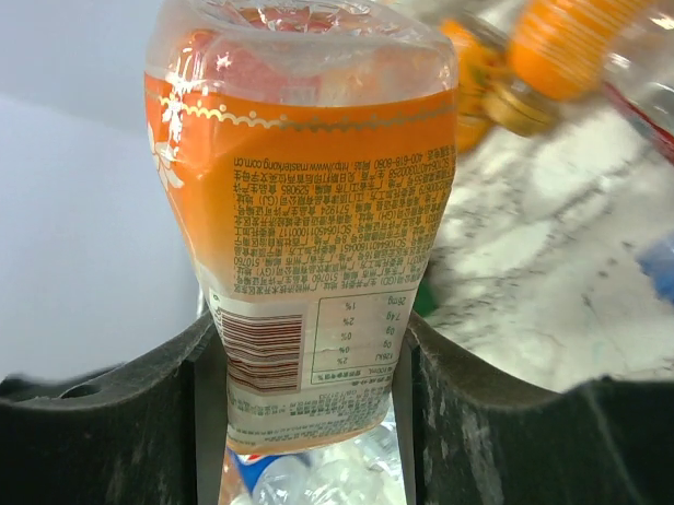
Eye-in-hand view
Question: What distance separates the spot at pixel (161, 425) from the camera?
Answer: around 7.9 centimeters

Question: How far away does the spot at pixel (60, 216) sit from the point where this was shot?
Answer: around 77.1 centimeters

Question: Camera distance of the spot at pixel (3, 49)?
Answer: around 68.3 centimeters

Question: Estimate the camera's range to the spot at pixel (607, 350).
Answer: around 21.7 centimeters

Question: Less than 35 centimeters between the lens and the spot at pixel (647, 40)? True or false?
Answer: true

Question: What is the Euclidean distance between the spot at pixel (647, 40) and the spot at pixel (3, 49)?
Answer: around 87.2 centimeters

